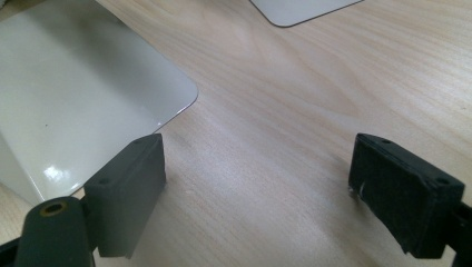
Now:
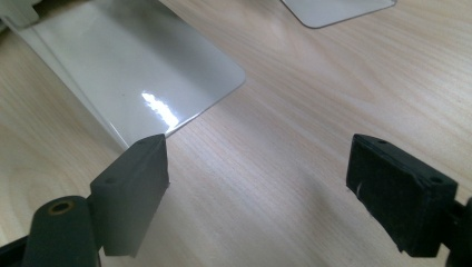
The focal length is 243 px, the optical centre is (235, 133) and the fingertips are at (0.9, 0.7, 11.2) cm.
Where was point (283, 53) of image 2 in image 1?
[246, 61]
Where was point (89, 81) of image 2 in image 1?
[7, 111]
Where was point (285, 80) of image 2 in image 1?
[247, 94]
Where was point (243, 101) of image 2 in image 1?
[192, 124]
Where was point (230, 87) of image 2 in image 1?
[179, 107]
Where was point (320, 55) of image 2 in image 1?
[291, 59]
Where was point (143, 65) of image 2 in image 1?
[75, 86]
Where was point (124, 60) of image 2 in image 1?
[53, 82]
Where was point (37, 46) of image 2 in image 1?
out of view
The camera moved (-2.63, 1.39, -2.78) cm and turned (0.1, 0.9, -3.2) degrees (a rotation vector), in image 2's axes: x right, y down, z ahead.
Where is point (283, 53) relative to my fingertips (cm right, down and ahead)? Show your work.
Match in image 1: (246, 61)
Lens distortion: small
Corrected for the turn = (246, 61) rotated by (-0.1, -0.9, 3.2) degrees = (246, 62)
Parallax in x = 246 - 283 = -37 px
Pixels from centre = 246 - 235 = 11 px
Depth = (focal length * move right - pixels from centre * move ahead) / parallax = (243 * (-2.63) - 11 * (-2.78)) / (-37) = (-639.09 - (-30.58)) / (-37) = -608.51 / (-37) = 16.4 cm
Right of the camera = (x - centre x) * depth / focal length = (283 - 235) * 16.4 / 243 = 3.2 cm
Down from the camera = (y - centre y) * depth / focal length = (53 - 133) * 16.4 / 243 = -5.4 cm
Offset = (right, down, depth) - fingertips = (3.2, -5.4, 16.4) - (0.9, 0.7, 11.2) = (2.3, -6.1, 5.2) cm
Between the fingers? no
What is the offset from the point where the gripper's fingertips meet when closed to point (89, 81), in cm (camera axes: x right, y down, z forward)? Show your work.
Match in image 1: (7, 111)
Lens distortion: small
Corrected for the turn = (7, 111) rotated by (-0.1, -0.9, 3.2) degrees = (1, 98)
Parallax in x = 1 - 89 = -88 px
Pixels from centre = 1 - 235 = -234 px
Depth = (focal length * move right - pixels from centre * move ahead) / parallax = (243 * (-2.63) - (-234) * (-2.78)) / (-88) = (-639.09 - 650.52) / (-88) = -1289.61 / (-88) = 14.7 cm
Right of the camera = (x - centre x) * depth / focal length = (89 - 235) * 14.7 / 243 = -8.8 cm
Down from the camera = (y - centre y) * depth / focal length = (81 - 133) * 14.7 / 243 = -3.1 cm
Offset = (right, down, depth) - fingertips = (-8.8, -3.1, 14.7) - (0.9, 0.7, 11.2) = (-9.7, -3.8, 3.5) cm
Between the fingers? no
